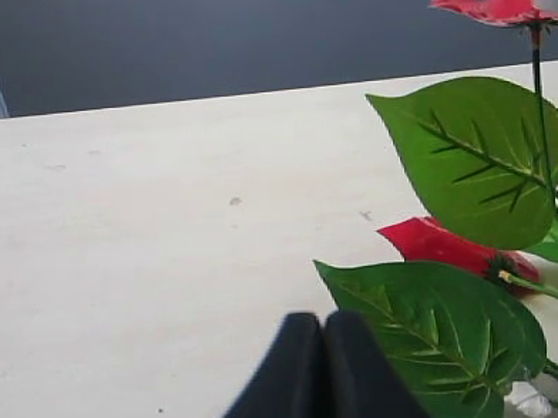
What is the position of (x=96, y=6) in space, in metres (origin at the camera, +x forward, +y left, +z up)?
(1.025, 0.265, 0.295)

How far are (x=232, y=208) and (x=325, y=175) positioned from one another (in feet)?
0.266

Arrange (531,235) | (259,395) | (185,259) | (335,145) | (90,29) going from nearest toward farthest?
(259,395) → (531,235) → (185,259) → (335,145) → (90,29)

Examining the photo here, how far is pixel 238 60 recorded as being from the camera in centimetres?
106.7

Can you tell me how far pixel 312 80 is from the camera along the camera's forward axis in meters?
1.094

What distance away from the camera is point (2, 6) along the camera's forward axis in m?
1.024

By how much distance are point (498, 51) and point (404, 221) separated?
0.688m

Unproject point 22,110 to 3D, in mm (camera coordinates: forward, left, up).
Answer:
(1105, 396, 154)

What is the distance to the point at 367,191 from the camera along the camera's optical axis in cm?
53.1

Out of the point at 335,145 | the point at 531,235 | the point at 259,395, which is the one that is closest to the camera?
the point at 259,395

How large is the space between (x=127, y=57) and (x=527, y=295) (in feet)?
2.641

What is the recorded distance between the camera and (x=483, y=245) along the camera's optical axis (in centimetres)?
36.8

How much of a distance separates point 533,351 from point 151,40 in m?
0.851

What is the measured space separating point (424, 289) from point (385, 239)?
0.135m

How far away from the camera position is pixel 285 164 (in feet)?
1.894

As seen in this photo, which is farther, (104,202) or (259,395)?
(104,202)

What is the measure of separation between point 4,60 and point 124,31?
0.602 feet

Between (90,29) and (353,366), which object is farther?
(90,29)

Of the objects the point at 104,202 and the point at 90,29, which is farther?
the point at 90,29

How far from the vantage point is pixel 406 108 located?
34.9 cm

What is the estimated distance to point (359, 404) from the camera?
86 millimetres

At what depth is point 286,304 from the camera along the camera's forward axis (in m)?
0.427

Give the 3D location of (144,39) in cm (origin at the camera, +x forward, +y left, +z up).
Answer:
(105.2, 20.1, 25.5)
